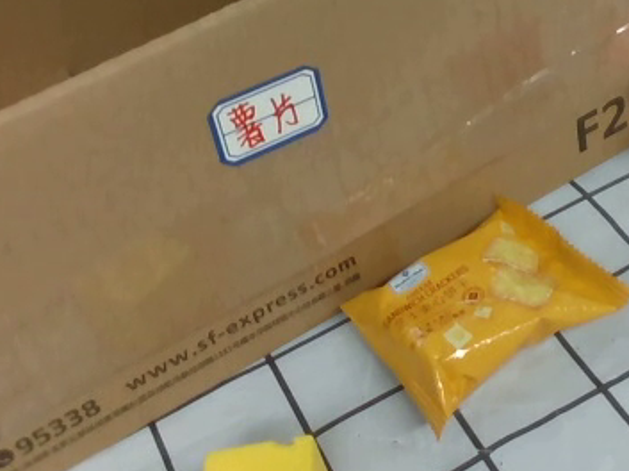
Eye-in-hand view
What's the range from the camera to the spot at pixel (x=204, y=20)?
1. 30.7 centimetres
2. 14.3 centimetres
1. 30.7 centimetres
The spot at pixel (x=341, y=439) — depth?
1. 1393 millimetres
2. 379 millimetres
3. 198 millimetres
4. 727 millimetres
2. 379 millimetres
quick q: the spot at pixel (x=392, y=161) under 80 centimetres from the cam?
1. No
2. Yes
2. Yes
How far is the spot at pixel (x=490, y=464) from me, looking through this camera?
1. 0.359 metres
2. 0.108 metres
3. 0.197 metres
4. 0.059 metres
1. 0.359 metres
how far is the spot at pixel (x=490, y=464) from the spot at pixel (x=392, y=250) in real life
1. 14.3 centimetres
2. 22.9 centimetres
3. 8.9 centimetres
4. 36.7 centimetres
3. 8.9 centimetres
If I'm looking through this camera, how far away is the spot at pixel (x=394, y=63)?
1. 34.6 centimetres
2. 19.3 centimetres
1. 34.6 centimetres
